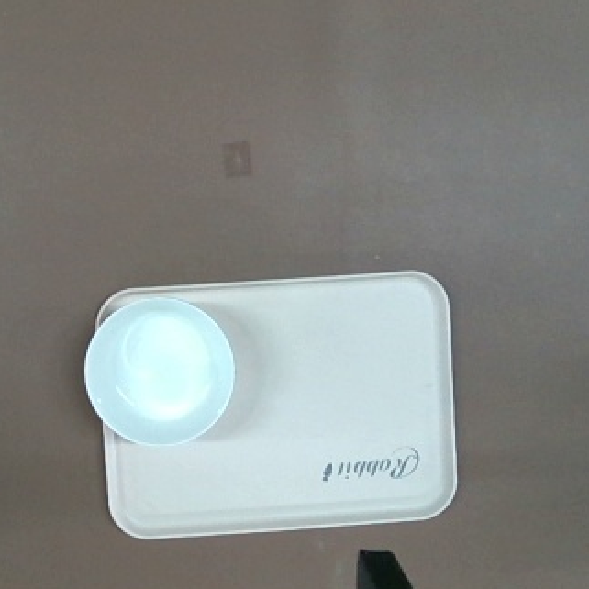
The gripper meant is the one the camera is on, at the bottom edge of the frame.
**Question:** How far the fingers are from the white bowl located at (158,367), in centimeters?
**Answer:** Around 43.6 centimeters.

